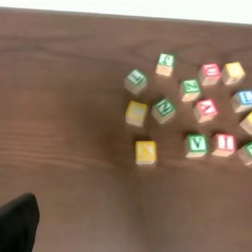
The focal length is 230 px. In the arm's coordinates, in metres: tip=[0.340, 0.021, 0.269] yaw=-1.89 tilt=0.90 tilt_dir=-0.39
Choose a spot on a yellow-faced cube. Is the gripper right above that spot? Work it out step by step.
Yellow-faced cube: pixel (145, 151)
Going straight down, the gripper lands at: (127, 225)
Offset right in the picture ≈ 0.022 m
Offset up in the picture ≈ 0.108 m
Picture right, in the arm's axes = (cos(yaw), sin(yaw)) = (cos(-1.89), sin(-1.89)) = (-0.314, -0.949)
Picture up, in the arm's axes = (-sin(yaw), cos(yaw)) = (0.949, -0.314)
Move = offset right × picture right + offset up × picture up = 0.022 × (-0.314, -0.949) + 0.108 × (0.949, -0.314) = (0.096, -0.055) m
Goal = tip + move = (0.340, 0.021) + (0.096, -0.055) = (0.436, -0.034) m
Length of the move = √(0.096² + (-0.055)²) = 0.111 m
Lined up (within 0.02 m)? 0.111 ≥ 0.02, so no
